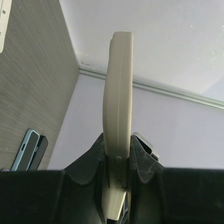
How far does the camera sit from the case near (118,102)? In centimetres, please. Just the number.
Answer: 9.4
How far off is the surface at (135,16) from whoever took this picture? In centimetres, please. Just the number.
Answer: 57.9
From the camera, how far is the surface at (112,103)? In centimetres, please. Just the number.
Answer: 9.4
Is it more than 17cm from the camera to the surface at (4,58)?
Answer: Yes.
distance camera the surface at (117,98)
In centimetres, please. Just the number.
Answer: 9.4
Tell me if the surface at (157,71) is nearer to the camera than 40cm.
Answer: No.
